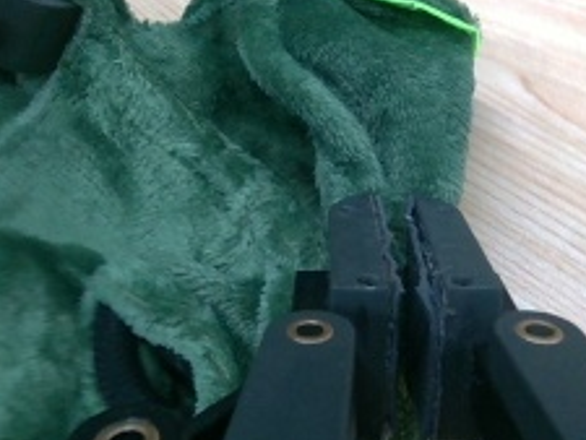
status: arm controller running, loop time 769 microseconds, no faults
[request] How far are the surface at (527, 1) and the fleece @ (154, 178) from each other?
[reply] 14.0 centimeters
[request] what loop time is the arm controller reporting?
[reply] it's reporting a loop time of 769 microseconds.
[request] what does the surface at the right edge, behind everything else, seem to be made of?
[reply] light wood, or something wood-look
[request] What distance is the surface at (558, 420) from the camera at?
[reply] 5.3 centimeters
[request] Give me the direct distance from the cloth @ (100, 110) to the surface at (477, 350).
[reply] 11.2 centimeters
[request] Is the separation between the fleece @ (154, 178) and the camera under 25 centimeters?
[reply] Yes
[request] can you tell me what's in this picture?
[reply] a black gripper is reaching in over a crumpled, fuzzy dark green piece of fabric with a bit of bright green edging, lying on a pale wood-grain surface.
